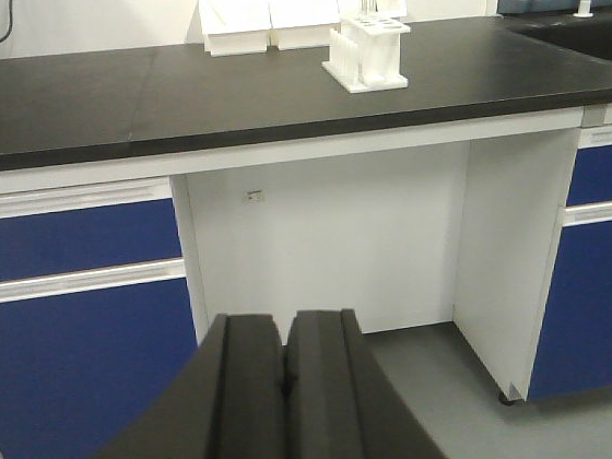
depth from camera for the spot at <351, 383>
Roughly 8.9 cm.

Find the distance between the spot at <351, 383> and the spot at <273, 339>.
Roughly 2.2 cm in a straight line.

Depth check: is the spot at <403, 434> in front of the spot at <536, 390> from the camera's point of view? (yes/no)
Yes

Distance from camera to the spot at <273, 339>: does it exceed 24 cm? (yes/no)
No

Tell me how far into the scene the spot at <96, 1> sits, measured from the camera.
130.6 cm, roughly.

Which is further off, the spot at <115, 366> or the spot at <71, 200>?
Farther: the spot at <115, 366>

